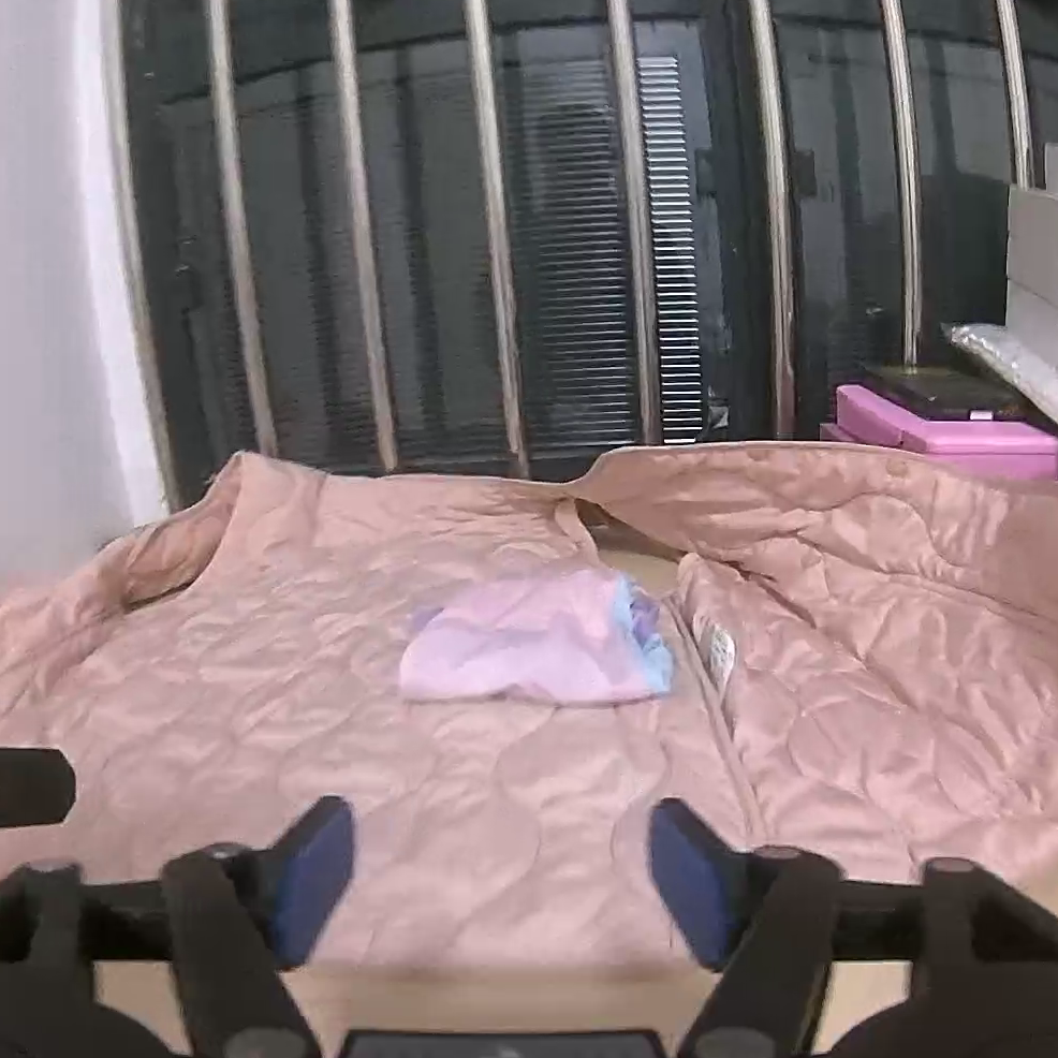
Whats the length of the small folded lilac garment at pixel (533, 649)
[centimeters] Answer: 15.6 cm.
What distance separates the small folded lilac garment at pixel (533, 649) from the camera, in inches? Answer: 18.6 in.
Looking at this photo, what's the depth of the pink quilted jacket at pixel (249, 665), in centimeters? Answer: 54.2 cm.
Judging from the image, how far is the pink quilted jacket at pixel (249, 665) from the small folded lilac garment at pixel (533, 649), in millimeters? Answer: 209 mm.
